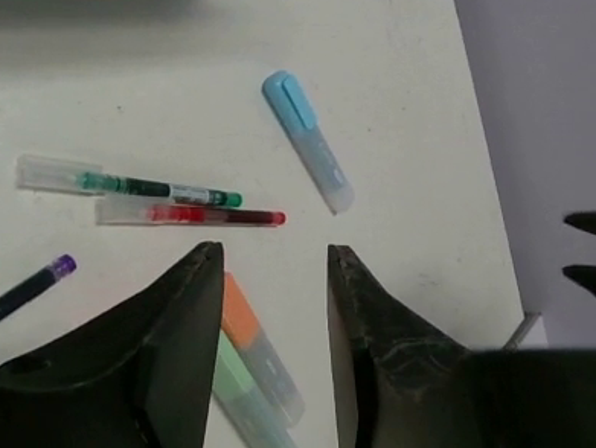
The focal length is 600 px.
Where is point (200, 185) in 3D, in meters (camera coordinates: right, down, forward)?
(-0.059, -0.024, 0.365)

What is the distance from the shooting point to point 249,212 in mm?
387

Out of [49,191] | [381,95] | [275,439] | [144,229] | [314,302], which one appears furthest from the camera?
[381,95]

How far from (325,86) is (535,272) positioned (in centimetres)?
46.7

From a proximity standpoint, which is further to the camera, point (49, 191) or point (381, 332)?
point (49, 191)

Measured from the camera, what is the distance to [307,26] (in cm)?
46.7

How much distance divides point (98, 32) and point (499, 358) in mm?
325

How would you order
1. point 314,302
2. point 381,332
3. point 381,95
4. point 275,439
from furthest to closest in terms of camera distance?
point 381,95
point 314,302
point 275,439
point 381,332

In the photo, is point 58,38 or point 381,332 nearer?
point 381,332

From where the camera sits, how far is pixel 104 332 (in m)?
0.090

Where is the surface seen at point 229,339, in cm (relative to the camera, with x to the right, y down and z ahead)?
(-4.0, 6.7, 35.7)

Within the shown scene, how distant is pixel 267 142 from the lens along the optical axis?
41.7 centimetres

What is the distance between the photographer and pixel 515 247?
802mm

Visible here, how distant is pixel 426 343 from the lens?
86 mm

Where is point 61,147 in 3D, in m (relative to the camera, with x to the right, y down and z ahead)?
(-0.118, -0.038, 0.295)

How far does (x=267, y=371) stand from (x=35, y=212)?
0.173m

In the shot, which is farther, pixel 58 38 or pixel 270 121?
pixel 270 121

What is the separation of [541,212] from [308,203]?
443mm

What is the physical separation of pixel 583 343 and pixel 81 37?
730 millimetres

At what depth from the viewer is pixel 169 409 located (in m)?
0.098

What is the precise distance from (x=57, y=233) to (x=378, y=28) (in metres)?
0.381

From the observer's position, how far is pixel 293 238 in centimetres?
43.0

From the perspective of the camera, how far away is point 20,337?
0.272m
